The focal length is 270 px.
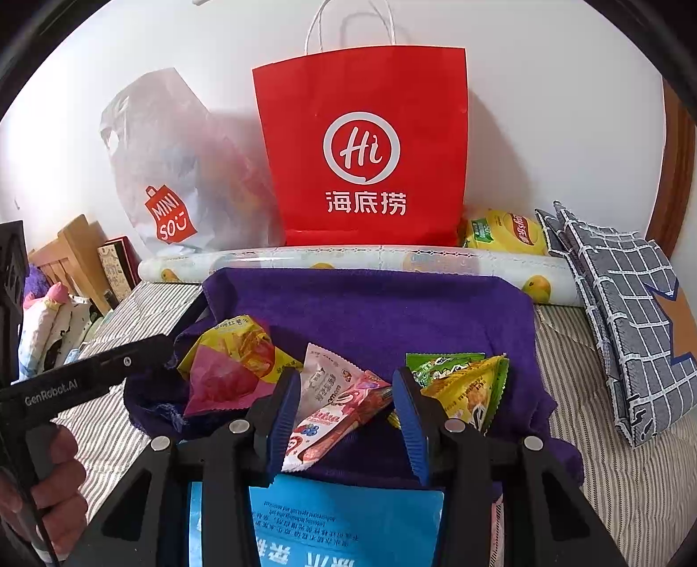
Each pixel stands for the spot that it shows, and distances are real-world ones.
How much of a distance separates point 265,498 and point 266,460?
2.51 inches

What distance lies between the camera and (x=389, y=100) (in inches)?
8.98

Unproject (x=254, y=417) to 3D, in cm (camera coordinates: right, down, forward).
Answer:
(-3.1, 4.4, 7.8)

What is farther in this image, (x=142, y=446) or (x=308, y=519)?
(x=142, y=446)

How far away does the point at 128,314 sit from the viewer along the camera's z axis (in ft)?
1.067

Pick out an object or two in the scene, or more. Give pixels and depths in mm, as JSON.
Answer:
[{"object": "fruit-print roll", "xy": [351, 259], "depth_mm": 295}, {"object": "yellow chips bag", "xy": [506, 232], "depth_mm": 328}, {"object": "light blue flat packet", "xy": [346, 529], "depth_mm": 83}, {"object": "red paper bag", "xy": [360, 143], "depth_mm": 267}]

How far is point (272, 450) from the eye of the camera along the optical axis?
67 mm

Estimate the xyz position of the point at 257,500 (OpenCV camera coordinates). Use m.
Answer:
(-0.044, 0.102, 0.094)

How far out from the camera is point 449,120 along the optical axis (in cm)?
22.3

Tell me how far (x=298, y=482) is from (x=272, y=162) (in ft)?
1.049

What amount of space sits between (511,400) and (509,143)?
1.138 feet

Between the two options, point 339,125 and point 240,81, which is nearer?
point 339,125

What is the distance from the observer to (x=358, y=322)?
0.887ft

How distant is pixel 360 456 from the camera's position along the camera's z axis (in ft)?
0.536

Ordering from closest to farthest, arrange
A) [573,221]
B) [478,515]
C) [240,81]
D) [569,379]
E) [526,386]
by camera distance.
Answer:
[478,515] → [526,386] → [569,379] → [573,221] → [240,81]

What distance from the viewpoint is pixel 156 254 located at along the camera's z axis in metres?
0.376

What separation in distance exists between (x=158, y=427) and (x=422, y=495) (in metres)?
0.185

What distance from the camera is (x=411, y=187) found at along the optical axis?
282 mm
